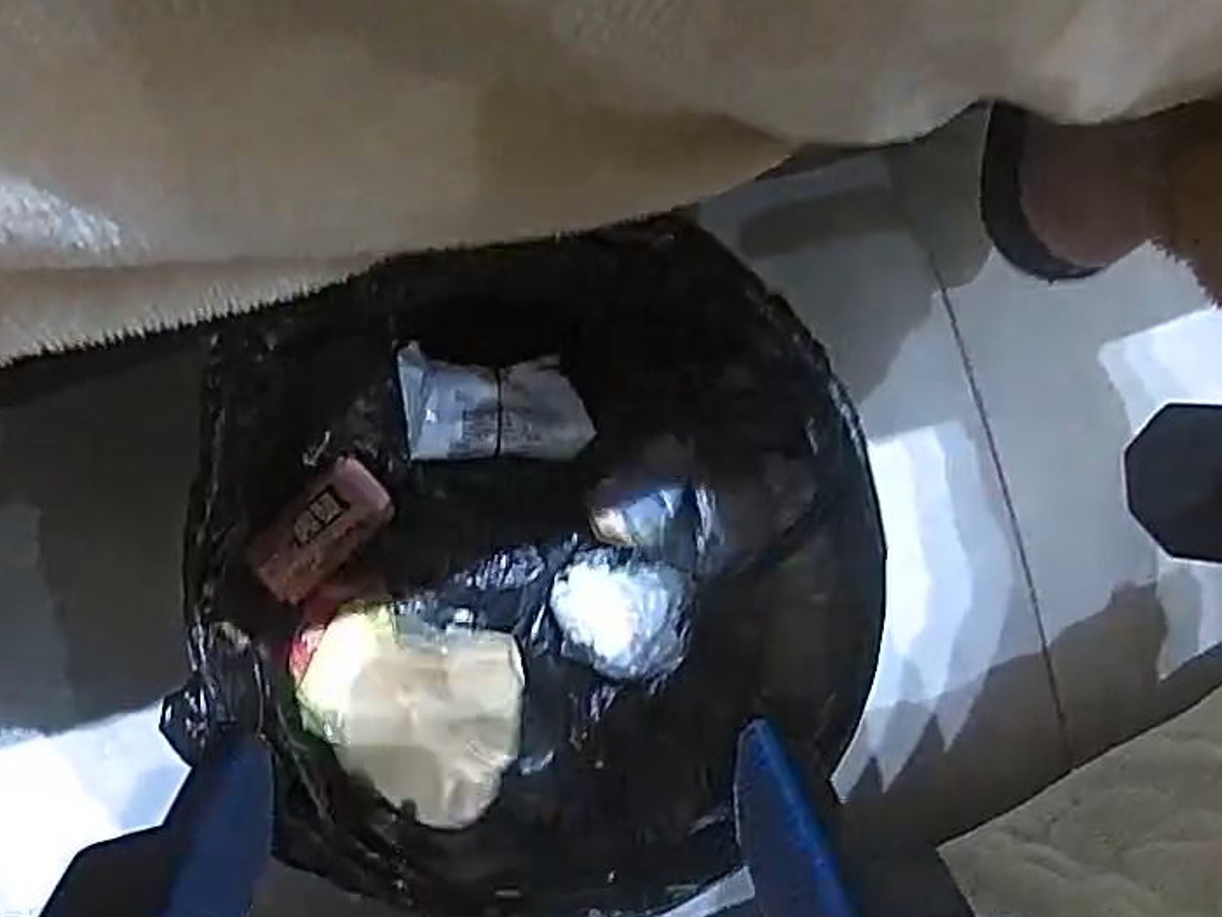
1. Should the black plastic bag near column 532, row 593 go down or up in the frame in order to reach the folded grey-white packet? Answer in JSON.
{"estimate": "up"}
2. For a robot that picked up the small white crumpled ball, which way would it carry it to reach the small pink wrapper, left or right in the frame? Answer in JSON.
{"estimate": "left"}
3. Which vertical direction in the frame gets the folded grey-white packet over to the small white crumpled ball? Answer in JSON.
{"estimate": "down"}
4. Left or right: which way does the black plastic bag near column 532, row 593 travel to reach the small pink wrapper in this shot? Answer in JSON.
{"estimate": "left"}
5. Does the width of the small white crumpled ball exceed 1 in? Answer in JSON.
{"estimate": true}
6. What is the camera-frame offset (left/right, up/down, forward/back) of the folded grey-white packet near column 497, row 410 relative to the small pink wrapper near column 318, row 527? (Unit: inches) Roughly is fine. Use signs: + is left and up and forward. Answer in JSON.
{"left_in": -3, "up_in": 2, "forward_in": 1}
